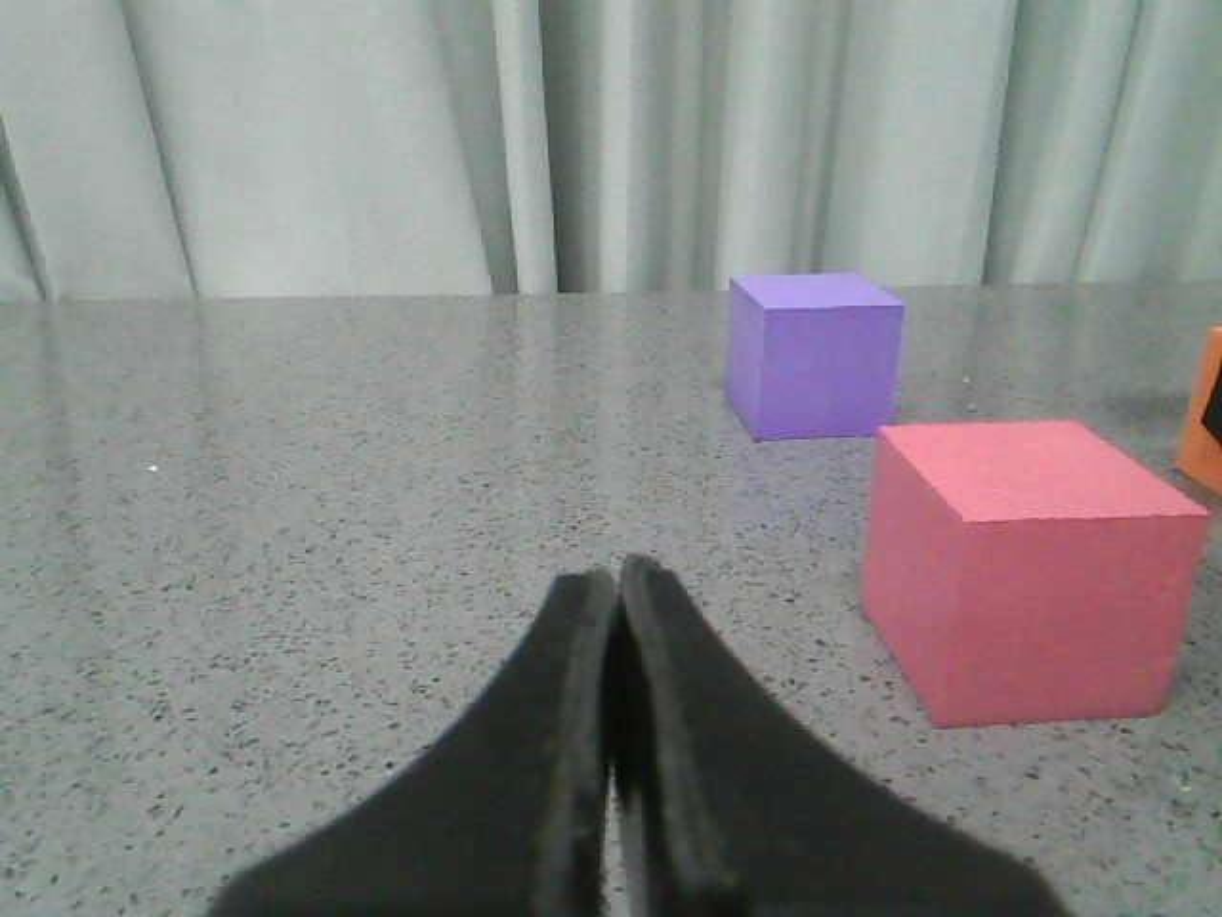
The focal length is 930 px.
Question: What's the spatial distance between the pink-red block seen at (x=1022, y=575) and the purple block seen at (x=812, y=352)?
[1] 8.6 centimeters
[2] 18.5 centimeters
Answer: 2

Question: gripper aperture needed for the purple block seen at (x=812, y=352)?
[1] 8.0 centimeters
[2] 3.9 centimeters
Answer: 1

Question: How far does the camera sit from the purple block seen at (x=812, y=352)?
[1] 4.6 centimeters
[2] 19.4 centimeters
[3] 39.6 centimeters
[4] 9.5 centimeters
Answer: 3

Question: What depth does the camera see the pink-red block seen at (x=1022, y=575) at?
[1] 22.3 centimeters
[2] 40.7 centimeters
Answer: 1

